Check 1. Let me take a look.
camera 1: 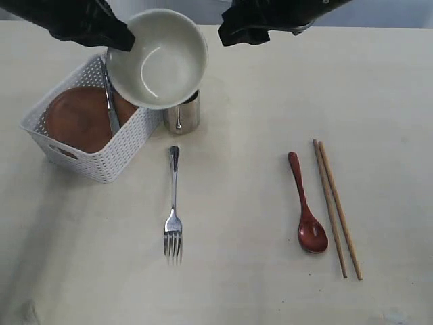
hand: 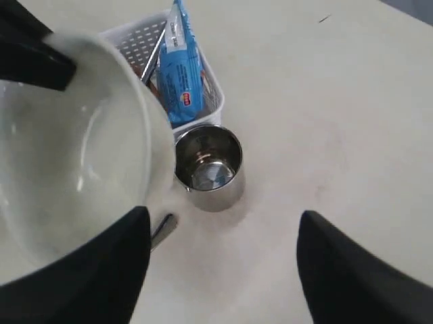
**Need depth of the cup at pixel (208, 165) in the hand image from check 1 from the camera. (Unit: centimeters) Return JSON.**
{"value_cm": 35.5}

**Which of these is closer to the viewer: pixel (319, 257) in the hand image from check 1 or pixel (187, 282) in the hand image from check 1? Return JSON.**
{"value": "pixel (319, 257) in the hand image from check 1"}

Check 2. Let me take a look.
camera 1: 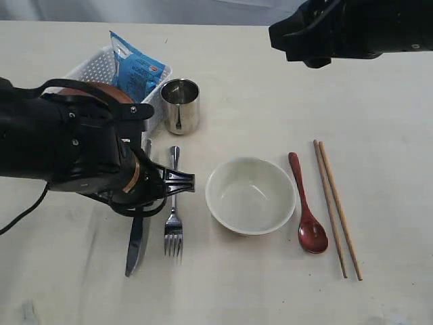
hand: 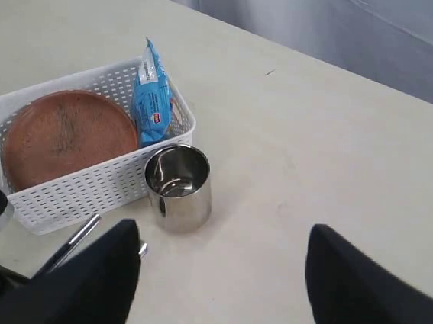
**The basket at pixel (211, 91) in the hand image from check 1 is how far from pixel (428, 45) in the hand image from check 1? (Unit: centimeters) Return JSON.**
{"value_cm": 29.0}

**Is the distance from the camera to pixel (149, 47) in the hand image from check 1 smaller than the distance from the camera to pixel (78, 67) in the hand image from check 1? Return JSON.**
{"value": false}

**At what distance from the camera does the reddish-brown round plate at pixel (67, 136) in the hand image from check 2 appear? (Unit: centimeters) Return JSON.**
{"value_cm": 44.7}

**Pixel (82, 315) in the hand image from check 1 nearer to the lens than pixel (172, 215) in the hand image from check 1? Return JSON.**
{"value": true}

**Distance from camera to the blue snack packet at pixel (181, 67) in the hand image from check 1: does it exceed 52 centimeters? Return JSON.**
{"value": false}

